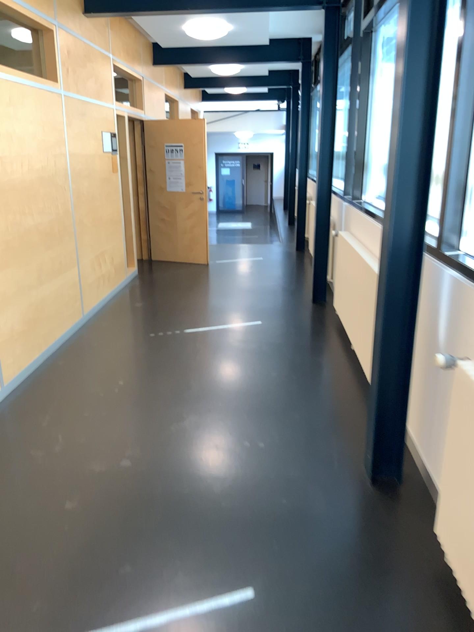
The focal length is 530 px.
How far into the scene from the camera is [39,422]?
127 inches

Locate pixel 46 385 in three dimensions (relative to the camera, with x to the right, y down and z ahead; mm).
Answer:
(-1341, 540, 3740)

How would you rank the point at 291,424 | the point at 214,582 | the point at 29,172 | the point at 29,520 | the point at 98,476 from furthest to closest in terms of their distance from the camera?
the point at 29,172, the point at 291,424, the point at 98,476, the point at 29,520, the point at 214,582

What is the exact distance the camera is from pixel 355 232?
14.5ft

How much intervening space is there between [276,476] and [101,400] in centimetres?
141

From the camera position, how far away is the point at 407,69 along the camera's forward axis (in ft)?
6.97

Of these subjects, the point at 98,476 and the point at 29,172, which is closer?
the point at 98,476

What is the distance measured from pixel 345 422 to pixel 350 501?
77 cm

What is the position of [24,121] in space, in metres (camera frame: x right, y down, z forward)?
(-1.51, -1.34, 3.76)

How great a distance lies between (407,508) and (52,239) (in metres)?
3.27

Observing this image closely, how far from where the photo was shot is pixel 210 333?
4730 millimetres

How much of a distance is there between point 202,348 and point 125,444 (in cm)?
152

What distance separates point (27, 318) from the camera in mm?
3850

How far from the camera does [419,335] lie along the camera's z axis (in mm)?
2600

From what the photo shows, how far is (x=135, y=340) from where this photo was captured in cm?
459

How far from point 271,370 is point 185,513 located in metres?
1.72

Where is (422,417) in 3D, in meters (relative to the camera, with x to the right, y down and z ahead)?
(0.90, 0.52, 2.55)

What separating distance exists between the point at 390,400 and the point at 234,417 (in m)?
1.09

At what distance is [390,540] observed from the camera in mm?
2227

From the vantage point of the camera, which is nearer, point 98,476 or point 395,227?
point 395,227

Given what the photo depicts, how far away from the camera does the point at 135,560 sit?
2133 millimetres

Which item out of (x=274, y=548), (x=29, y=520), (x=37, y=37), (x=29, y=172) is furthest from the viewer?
(x=37, y=37)
